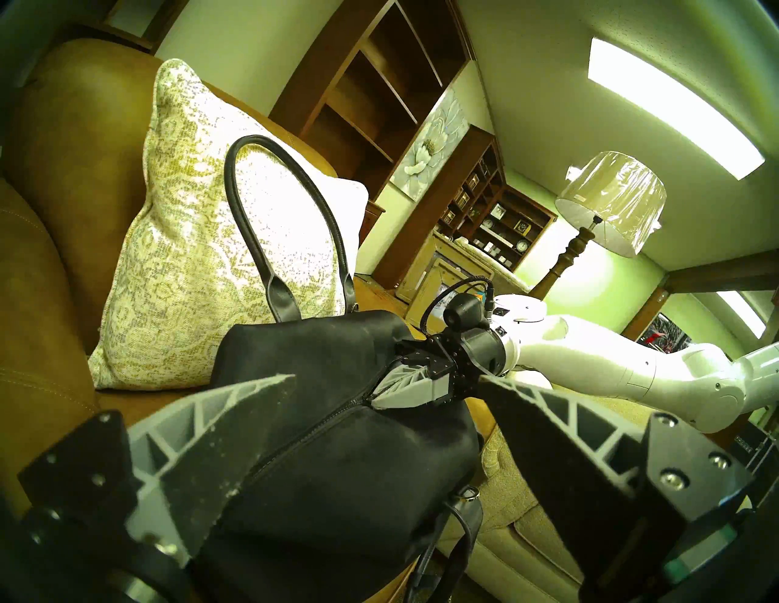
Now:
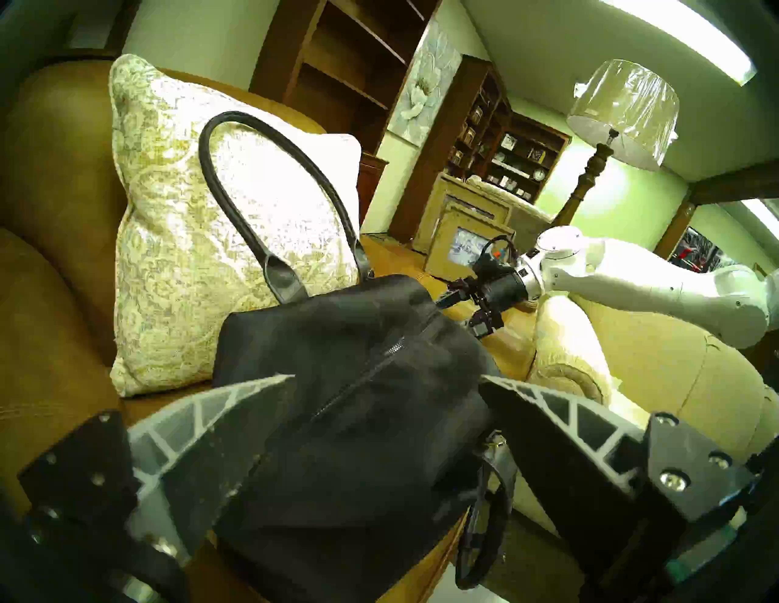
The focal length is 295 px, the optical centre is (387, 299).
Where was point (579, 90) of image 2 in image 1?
[572, 173]
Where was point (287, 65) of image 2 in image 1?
[310, 103]
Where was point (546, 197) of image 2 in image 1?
[526, 268]
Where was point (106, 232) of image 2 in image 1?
[114, 221]
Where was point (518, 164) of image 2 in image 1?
[504, 233]
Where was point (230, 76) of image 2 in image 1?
[255, 100]
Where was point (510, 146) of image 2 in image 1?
[499, 215]
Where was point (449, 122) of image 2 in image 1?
[447, 184]
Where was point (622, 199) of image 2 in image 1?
[597, 279]
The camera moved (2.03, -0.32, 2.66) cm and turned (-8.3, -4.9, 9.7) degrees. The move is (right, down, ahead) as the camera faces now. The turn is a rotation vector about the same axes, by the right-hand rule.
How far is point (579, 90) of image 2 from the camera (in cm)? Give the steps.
Match in image 1: (572, 173)
Lens distortion: too large to triangulate
Depth ≈ 275.9 cm
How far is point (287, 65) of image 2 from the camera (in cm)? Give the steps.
Match in image 1: (310, 103)
Lens distortion: too large to triangulate
Depth ≈ 125.5 cm
